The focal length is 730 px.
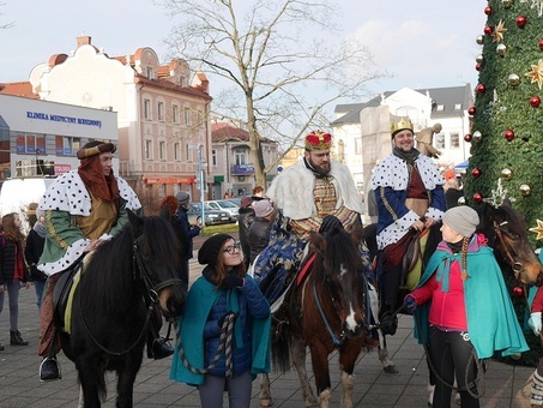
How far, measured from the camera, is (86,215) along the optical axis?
6298mm

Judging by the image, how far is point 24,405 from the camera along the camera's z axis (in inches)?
299

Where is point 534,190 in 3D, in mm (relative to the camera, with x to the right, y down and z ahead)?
(2705, -137, 7365)

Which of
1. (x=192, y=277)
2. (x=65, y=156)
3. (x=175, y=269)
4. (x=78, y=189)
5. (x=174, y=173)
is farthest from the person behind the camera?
(x=174, y=173)

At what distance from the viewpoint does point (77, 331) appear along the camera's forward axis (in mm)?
5712

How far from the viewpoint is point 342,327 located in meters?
5.22

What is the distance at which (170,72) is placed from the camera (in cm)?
6240

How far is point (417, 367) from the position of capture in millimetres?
8040

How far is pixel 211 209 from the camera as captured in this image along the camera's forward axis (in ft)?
143

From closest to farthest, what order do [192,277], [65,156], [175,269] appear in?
1. [175,269]
2. [192,277]
3. [65,156]

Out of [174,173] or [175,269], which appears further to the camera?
[174,173]

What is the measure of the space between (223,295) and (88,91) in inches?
2238

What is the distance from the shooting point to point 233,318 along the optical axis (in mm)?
4846

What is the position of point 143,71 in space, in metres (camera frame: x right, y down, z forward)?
(-10.40, -10.80, 60.42)

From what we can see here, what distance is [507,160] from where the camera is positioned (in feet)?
24.9

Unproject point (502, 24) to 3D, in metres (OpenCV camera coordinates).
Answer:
(2.52, -1.96, 7.75)

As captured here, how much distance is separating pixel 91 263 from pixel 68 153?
152 ft

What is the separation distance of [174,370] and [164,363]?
14.6ft

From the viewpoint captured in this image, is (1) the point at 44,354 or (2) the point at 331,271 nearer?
(2) the point at 331,271

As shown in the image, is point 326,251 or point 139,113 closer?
point 326,251

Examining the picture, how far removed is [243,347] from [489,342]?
169 cm

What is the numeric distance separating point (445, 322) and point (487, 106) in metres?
3.59

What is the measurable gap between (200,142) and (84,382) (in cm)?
6076
